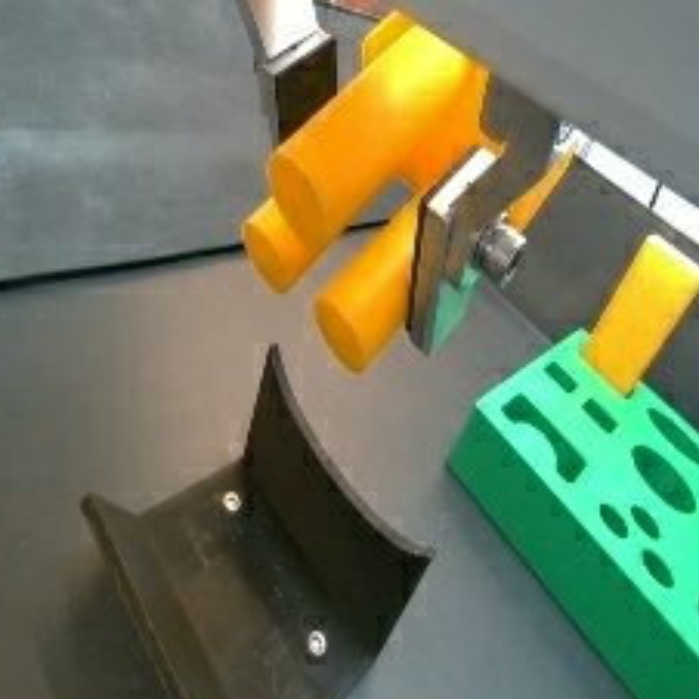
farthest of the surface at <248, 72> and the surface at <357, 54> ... the surface at <357, 54>
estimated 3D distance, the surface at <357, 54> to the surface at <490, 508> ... 45.2 cm
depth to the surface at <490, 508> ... 35.9 cm
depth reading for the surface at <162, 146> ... 40.8 cm
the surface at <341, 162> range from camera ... 11.5 cm
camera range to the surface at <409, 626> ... 28.2 cm
